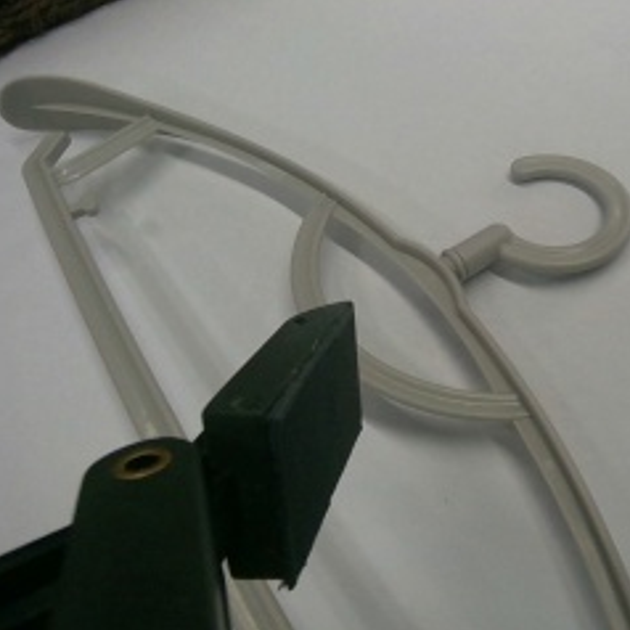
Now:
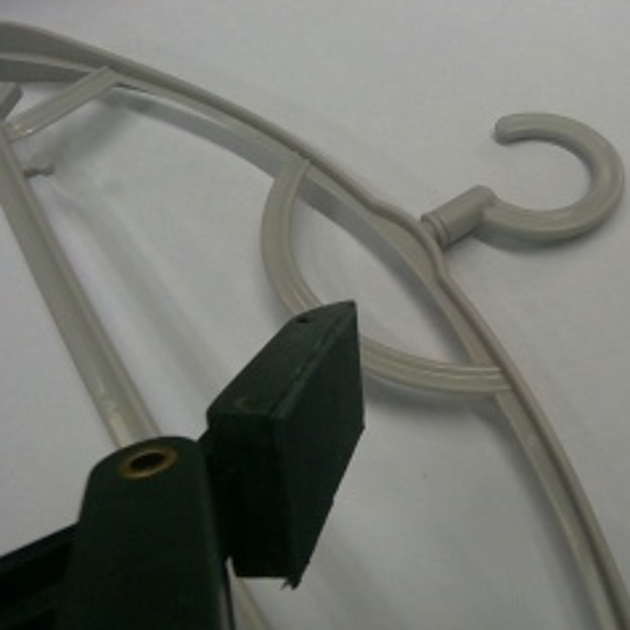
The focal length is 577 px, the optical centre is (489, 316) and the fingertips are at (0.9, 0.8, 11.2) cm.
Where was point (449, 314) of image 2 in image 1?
[469, 344]
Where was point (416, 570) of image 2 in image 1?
[438, 592]
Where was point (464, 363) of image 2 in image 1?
[483, 391]
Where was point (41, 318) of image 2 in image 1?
[84, 350]
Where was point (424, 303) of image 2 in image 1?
[445, 334]
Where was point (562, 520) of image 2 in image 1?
[579, 541]
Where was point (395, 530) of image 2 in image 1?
[417, 553]
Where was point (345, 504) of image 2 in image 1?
[367, 528]
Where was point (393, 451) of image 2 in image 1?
[415, 477]
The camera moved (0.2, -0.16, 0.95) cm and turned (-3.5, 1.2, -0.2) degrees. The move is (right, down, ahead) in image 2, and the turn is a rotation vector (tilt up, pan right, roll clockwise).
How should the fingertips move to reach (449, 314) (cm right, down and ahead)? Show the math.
In image 1: (469, 344)
Lens distortion: small
Without the rotation = (469, 344) rotated by (3.5, -1.2, 0.2) degrees = (457, 309)
Disparity in x = 457 - 449 = 8 px, too small to triangulate
Depth ≈ 19.2 cm
Right of the camera = (x - centre x) · depth / focal length = (449 - 489) · 19.2 / 577 = -1.3 cm
Down from the camera = (y - centre y) · depth / focal length = (314 - 316) · 19.2 / 577 = -0.1 cm
From the fingertips = (right, down, depth) - fingertips = (-1.3, -0.1, 19.2) - (0.9, 0.8, 11.2) = (-2.2, -0.9, 8.0) cm
Between the fingers? no
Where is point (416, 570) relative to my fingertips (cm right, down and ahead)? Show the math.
In image 1: (438, 592)
Lens distortion: small
Without the rotation = (438, 592) rotated by (3.5, -1.2, 0.2) degrees = (426, 550)
Disparity in y = 550 - 570 = -20 px
Pixels from centre = 550 - 316 = 234 px
Depth = (focal length · move down - pixels from centre · move ahead) / disparity = (577 · (-0.16) - 234 · 0.95) / (-20) = (-92.32 - 222.3) / (-20) = -314.62 / (-20) = 15.7 cm
Right of the camera = (x - centre x) · depth / focal length = (416 - 489) · 15.7 / 577 = -2.0 cm
Down from the camera = (y - centre y) · depth / focal length = (570 - 316) · 15.7 / 577 = 6.9 cm
From the fingertips = (right, down, depth) - fingertips = (-2.0, 6.9, 15.7) - (0.9, 0.8, 11.2) = (-2.9, 6.1, 4.5) cm
Between the fingers? no
